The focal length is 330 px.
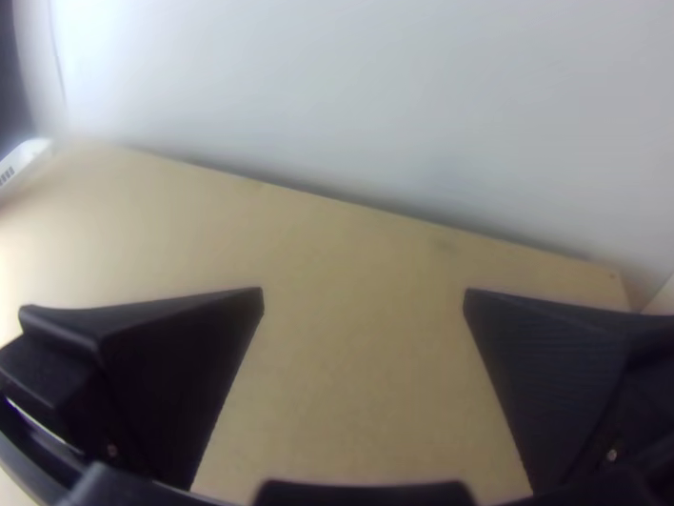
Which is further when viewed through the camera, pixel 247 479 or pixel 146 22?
pixel 146 22

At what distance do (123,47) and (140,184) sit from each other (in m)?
0.395

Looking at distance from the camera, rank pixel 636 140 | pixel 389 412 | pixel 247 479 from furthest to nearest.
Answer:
pixel 636 140, pixel 389 412, pixel 247 479

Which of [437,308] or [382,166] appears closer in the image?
[437,308]

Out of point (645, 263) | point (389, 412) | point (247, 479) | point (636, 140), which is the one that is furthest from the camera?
point (645, 263)

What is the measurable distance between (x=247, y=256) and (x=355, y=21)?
0.361 m

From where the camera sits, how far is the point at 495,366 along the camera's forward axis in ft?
0.275

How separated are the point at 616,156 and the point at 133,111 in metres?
1.050

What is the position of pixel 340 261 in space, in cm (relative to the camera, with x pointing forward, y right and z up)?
(40.1, 0.4, -1.1)

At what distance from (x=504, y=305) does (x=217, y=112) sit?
0.650 meters

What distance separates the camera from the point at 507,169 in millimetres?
469

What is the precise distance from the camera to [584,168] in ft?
1.345

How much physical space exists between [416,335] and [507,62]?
0.382 meters

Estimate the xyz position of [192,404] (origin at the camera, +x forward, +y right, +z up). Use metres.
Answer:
(0.068, -0.035, -0.038)

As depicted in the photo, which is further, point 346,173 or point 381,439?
point 346,173

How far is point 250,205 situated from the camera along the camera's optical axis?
1.526 ft

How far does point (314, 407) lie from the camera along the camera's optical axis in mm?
280

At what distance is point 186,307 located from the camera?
0.233 ft

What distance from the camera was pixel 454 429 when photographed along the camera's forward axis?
262 millimetres

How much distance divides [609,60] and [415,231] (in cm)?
39.5

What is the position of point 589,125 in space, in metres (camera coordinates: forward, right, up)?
(0.359, 0.384, 0.184)

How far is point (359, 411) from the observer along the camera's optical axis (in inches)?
10.96

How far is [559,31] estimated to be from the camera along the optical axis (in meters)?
0.287
